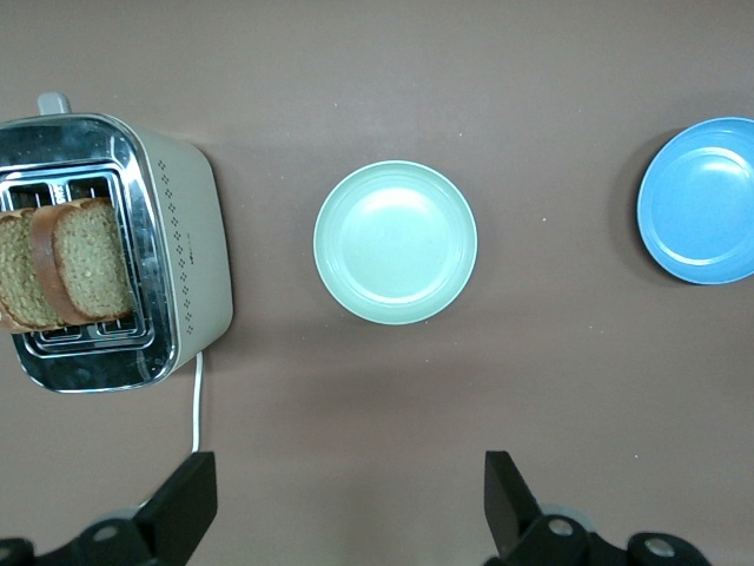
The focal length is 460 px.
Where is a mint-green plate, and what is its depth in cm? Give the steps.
Pixel: (396, 229)
Edge pixels: (313, 242), (476, 242)
Size in pixels = 476 - 313 = 163 px
Real size ~ 19.8 cm
Depth = focal length * real size / size in pixels = 460 * 19.8 / 163 = 55.9 cm
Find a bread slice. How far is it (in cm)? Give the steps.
Pixel: (77, 250)
Edge pixels: (67, 203), (90, 322)
Size in pixels = sqrt((90 - 67)**2 + (322 - 203)**2) = 121 px
Real size ~ 10.0 cm
Depth = focal length * real size / size in pixels = 460 * 10.0 / 121 = 38.0 cm
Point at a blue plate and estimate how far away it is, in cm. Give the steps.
Pixel: (695, 206)
Edge pixels: (695, 125), (695, 282)
Size in pixels = 282 - 125 = 157 px
Real size ~ 18.8 cm
Depth = focal length * real size / size in pixels = 460 * 18.8 / 157 = 55.1 cm
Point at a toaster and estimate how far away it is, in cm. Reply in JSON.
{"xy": [61, 156], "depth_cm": 38.5}
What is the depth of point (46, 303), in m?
0.399
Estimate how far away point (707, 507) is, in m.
0.636
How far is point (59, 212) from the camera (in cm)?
36.1
